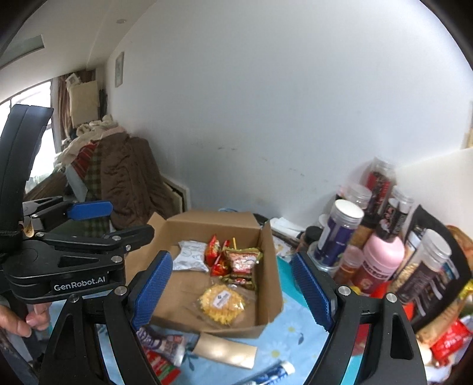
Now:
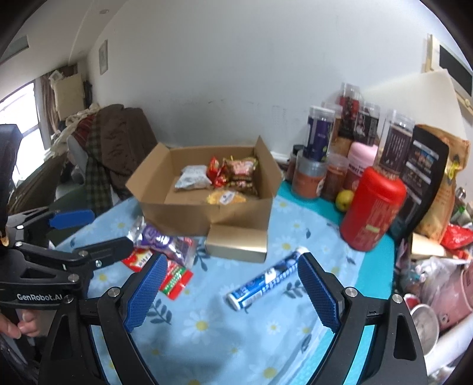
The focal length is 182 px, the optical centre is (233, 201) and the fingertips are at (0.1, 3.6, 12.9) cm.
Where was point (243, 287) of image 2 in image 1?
out of view
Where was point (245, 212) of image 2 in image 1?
[237, 331]
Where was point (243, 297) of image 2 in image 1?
out of view
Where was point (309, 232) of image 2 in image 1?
[302, 338]
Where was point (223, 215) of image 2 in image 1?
[214, 331]
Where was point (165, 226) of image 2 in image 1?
[156, 326]
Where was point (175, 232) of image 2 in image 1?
[166, 328]
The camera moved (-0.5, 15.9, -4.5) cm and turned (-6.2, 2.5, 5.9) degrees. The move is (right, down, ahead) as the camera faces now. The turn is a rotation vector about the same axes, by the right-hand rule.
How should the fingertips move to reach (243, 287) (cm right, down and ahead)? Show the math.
Match in image 1: out of view, so can't triangulate
Estimated depth ≈ 23.2 cm
Right of the camera ≈ 1.4 cm
Down from the camera ≈ 11.8 cm
Offset = (right, down, depth) - fingertips = (1.4, 11.8, 23.2) - (0.1, 3.6, 12.9) = (1.3, 8.2, 10.3) cm
Between the fingers? no
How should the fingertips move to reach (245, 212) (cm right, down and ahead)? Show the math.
Match in image 1: (237, 331)
Lens distortion: too large to triangulate
Estimated depth ≈ 30.0 cm
Right of the camera = (x - centre x) · depth / focal length = (245 - 233) · 30.0 / 182 = 2.0 cm
Down from the camera = (y - centre y) · depth / focal length = (212 - 201) · 30.0 / 182 = 1.8 cm
Offset = (right, down, depth) - fingertips = (2.0, 1.8, 30.0) - (0.1, 3.6, 12.9) = (1.9, -1.8, 17.1) cm
Between the fingers? no
